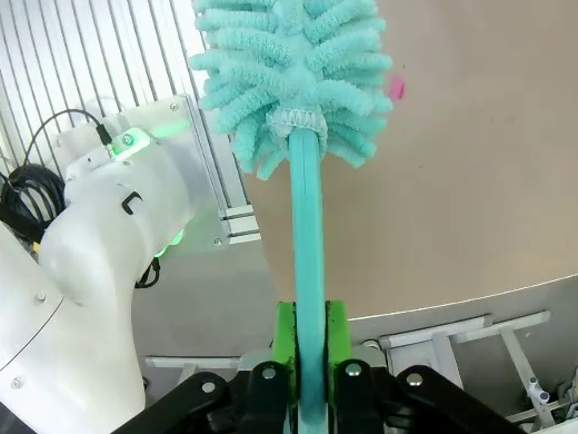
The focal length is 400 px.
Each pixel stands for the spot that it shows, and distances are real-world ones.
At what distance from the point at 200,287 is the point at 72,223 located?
48.33 inches

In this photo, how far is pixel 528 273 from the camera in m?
0.44

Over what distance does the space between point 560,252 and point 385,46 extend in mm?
336

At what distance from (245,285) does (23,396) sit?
1293mm

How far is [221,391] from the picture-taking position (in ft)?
0.33

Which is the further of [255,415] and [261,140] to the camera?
[261,140]

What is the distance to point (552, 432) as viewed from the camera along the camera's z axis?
97.1cm

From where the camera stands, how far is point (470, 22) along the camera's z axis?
1.070ft

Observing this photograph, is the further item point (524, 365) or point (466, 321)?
point (466, 321)

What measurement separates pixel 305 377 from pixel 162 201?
15.06 inches

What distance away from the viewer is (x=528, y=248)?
42.7 centimetres

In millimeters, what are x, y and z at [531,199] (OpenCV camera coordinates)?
(277, -18, 399)

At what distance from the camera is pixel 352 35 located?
0.12m

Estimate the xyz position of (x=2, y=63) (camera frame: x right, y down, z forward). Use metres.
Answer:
(-0.466, -0.245, 0.500)

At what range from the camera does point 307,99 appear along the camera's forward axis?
0.12 meters

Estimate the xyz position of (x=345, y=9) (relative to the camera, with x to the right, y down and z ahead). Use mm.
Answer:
(18, -66, 115)

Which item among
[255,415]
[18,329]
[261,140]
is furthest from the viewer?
[18,329]

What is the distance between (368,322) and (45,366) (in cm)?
141.3

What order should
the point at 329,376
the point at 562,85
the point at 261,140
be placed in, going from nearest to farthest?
the point at 329,376 → the point at 261,140 → the point at 562,85

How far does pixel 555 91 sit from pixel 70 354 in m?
0.51

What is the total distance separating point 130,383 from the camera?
306mm

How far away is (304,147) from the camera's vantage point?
0.12 meters

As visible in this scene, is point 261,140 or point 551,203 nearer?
point 261,140
